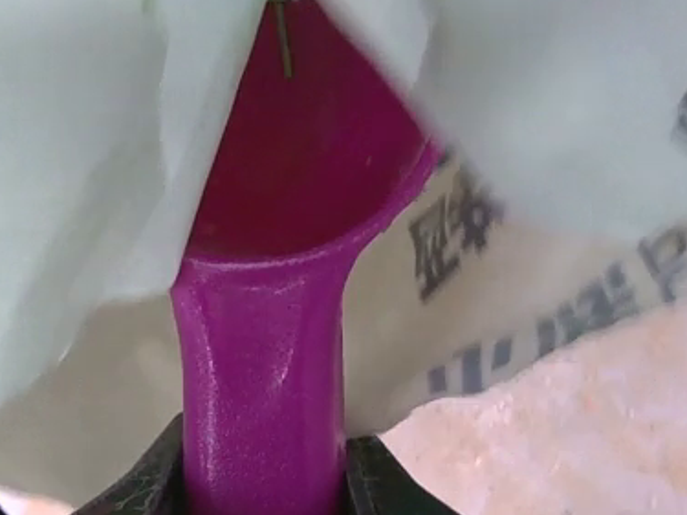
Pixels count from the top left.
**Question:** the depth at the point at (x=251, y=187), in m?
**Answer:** It's about 0.103 metres away.

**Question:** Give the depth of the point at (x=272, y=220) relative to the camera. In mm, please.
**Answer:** 103 millimetres from the camera.

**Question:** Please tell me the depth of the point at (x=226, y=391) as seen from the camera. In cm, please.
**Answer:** 10.4 centimetres, roughly.

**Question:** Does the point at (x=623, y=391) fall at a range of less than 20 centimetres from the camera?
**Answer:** nope

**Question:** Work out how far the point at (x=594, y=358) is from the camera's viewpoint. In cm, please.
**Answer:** Its depth is about 26.3 centimetres.

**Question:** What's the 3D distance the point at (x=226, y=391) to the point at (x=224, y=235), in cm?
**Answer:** About 2.1 centimetres.

